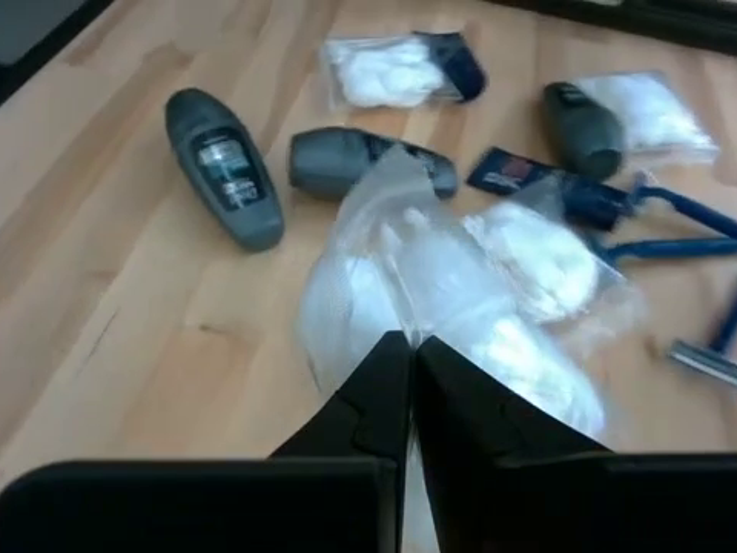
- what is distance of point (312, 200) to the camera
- Roughly 32.4cm
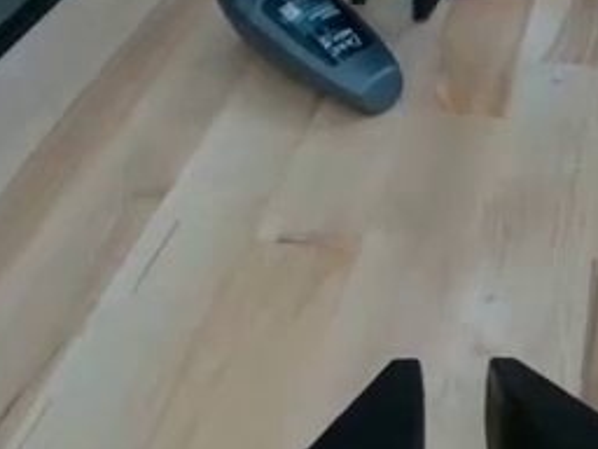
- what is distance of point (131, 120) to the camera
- Roughly 37.8cm
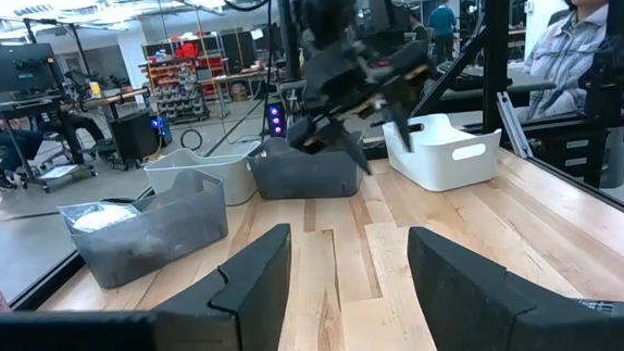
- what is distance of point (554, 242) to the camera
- Roughly 32.0cm
